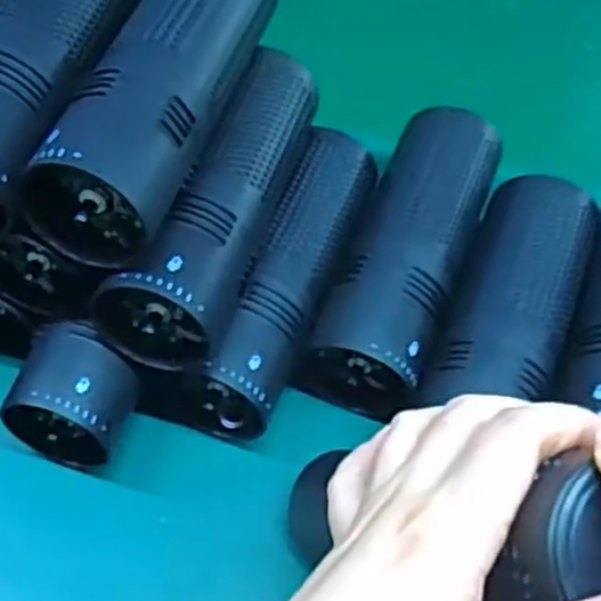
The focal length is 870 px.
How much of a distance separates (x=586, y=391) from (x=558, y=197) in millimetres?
113

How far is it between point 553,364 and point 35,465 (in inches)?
9.49

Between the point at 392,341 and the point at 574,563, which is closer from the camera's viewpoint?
the point at 574,563

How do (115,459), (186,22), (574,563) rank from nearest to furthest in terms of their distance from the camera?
(574,563) < (186,22) < (115,459)

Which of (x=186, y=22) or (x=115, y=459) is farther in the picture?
(x=115, y=459)

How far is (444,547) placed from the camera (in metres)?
0.238

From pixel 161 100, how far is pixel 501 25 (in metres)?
2.122

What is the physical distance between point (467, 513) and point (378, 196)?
242mm

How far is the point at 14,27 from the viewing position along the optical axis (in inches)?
13.63

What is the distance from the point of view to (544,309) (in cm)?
42.2

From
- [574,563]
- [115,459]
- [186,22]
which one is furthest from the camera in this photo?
[115,459]

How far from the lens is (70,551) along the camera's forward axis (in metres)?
0.379

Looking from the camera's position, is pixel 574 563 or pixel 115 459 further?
pixel 115 459

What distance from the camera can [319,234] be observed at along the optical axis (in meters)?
0.437

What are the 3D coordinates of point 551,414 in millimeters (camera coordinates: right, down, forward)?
(72, 33, 263)

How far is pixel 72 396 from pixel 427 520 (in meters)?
0.179

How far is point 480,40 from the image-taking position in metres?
2.337

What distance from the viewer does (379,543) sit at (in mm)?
246

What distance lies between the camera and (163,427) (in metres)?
0.415

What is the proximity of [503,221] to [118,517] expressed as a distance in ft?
0.779

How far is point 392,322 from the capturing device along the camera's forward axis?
40.3cm

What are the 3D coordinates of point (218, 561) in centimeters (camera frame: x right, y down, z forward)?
(-3.7, 11.9, 38.8)

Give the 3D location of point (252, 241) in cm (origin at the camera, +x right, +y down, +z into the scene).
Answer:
(-2.2, -2.6, 38.7)
